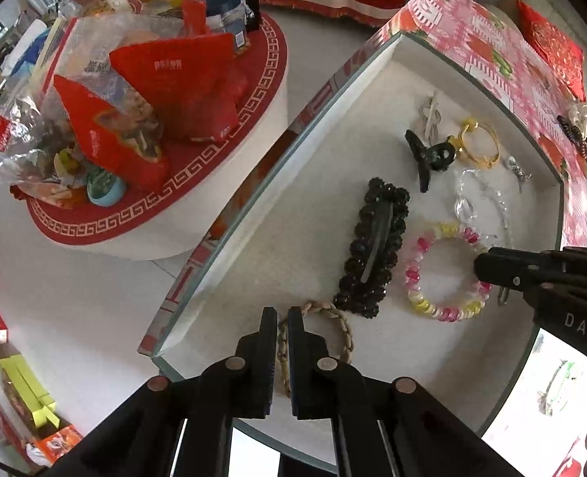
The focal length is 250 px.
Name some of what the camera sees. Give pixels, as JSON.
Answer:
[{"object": "braided band", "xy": [338, 326]}]

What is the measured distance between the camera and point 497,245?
141 millimetres

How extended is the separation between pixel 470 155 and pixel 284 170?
0.472ft

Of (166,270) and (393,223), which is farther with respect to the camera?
(166,270)

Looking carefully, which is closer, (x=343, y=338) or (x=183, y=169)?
(x=343, y=338)

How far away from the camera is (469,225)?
0.143 metres

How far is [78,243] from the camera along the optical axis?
0.341m

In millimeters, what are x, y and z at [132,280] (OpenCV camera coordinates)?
(-511, 128, 667)

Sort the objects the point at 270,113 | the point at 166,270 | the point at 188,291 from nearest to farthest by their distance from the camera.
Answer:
the point at 188,291, the point at 270,113, the point at 166,270

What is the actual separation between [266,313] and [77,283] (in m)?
0.961

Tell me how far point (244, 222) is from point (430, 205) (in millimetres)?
116

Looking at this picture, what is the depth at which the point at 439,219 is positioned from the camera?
14.3cm

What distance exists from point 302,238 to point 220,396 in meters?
0.096

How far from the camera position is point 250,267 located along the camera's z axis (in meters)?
0.137

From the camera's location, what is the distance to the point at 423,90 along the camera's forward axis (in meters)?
0.162

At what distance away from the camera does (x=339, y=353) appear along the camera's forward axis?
12.8 cm

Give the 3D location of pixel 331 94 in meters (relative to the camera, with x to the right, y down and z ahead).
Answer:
(0.022, -0.081, 0.123)

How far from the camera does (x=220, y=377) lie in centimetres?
6.7
